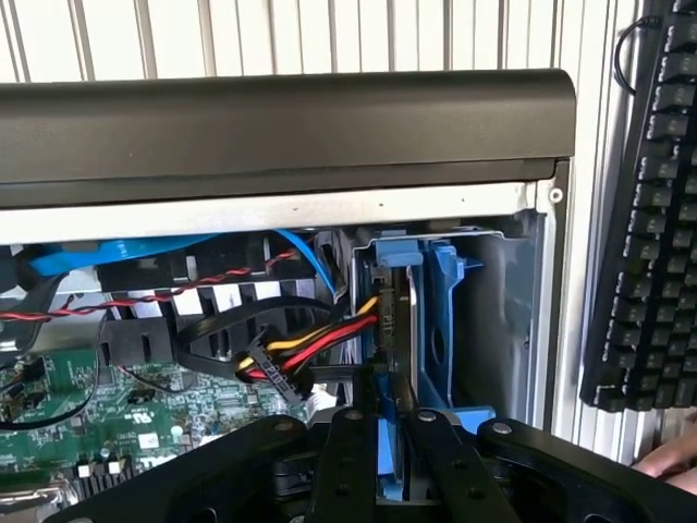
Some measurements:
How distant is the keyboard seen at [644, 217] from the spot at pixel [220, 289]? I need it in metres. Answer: My estimate is 0.295 metres.
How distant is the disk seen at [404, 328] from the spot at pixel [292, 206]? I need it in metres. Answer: My estimate is 0.070 metres.
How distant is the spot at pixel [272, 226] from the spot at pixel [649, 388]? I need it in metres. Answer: My estimate is 0.347 metres.
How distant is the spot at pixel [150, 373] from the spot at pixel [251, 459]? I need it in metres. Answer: My estimate is 0.251 metres.
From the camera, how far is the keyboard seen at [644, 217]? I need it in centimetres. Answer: 30.6 centimetres or so.
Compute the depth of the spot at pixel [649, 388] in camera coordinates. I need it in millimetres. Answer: Estimated at 337 millimetres.
